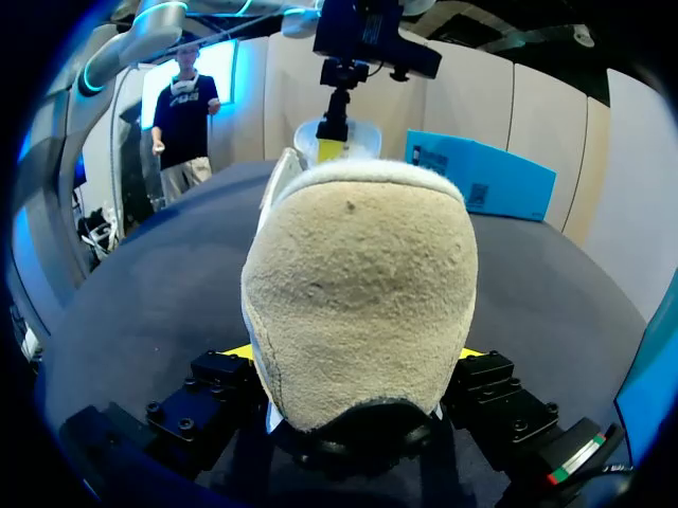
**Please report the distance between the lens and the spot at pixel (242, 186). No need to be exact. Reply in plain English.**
From where the picture was taken, the spot at pixel (242, 186) is about 0.5 metres away.

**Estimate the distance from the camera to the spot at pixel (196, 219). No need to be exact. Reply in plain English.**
The distance between the lens and the spot at pixel (196, 219) is 0.3 metres.

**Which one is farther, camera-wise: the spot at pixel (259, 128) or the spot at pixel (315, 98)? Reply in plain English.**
Between the spot at pixel (259, 128) and the spot at pixel (315, 98), the more distant from the lens is the spot at pixel (259, 128).

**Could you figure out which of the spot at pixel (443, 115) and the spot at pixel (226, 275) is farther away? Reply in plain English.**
Of the spot at pixel (443, 115) and the spot at pixel (226, 275), the one sitting further away is the spot at pixel (443, 115).

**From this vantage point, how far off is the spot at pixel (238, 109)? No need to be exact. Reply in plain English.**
In this image, the depth of the spot at pixel (238, 109) is roughly 1.4 metres.

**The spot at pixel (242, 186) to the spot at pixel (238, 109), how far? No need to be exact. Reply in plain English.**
The distance of the spot at pixel (242, 186) from the spot at pixel (238, 109) is about 1.7 metres.

